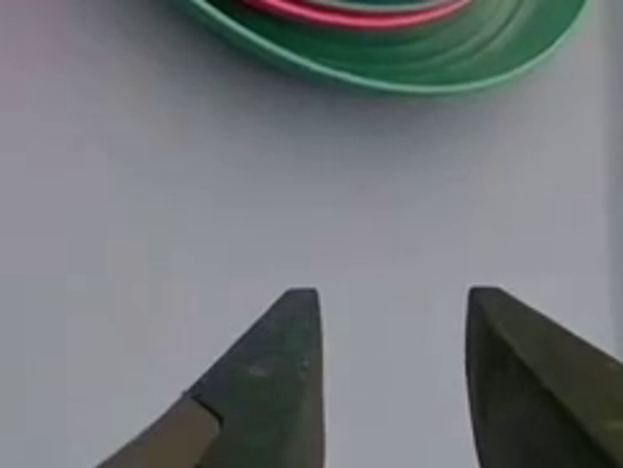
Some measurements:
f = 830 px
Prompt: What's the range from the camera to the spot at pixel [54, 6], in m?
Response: That's 0.287 m.

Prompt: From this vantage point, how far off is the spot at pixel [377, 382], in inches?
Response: The spot at pixel [377, 382] sits about 12.0 in away.

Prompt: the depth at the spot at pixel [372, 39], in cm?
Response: About 32.3 cm.

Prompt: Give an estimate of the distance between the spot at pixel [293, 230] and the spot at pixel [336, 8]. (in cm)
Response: Approximately 8.1 cm.

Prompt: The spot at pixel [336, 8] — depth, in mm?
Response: Approximately 296 mm.

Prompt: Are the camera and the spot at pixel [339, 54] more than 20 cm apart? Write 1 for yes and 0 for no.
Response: 1

